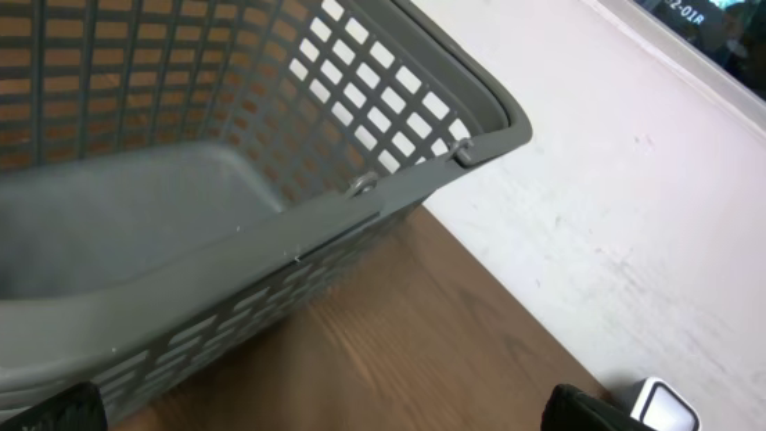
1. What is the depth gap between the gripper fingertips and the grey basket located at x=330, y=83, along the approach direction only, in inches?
approx. 15.8 inches
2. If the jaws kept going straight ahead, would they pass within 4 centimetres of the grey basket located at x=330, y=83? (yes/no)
yes
